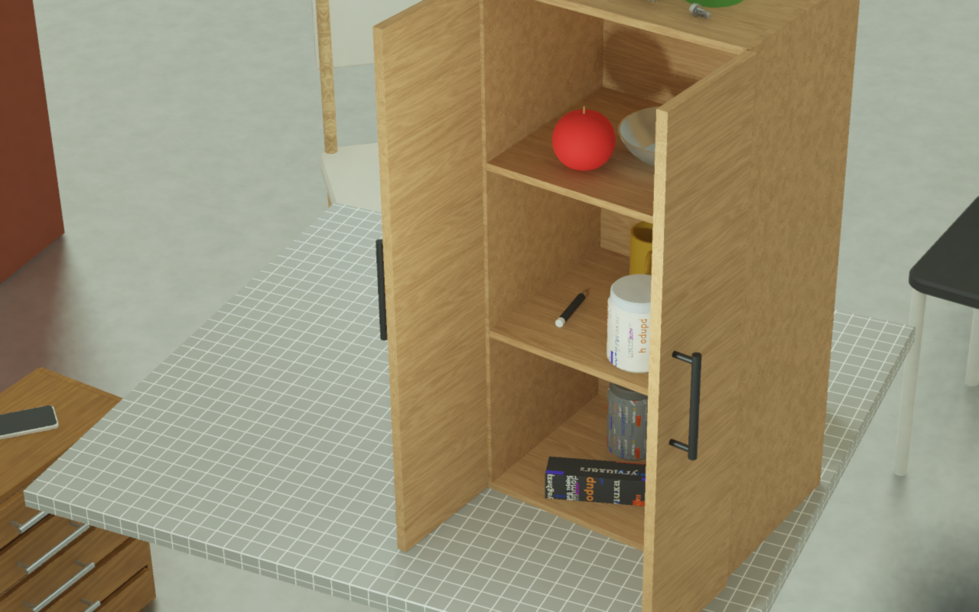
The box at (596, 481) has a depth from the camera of 2.82 meters.
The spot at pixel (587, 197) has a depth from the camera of 2.55 meters.
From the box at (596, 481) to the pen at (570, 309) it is 0.24 meters.
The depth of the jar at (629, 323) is 2.62 meters.
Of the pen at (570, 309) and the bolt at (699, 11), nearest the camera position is the bolt.
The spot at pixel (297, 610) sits 3.91 meters from the camera.
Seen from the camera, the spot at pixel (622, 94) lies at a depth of 2.78 meters.
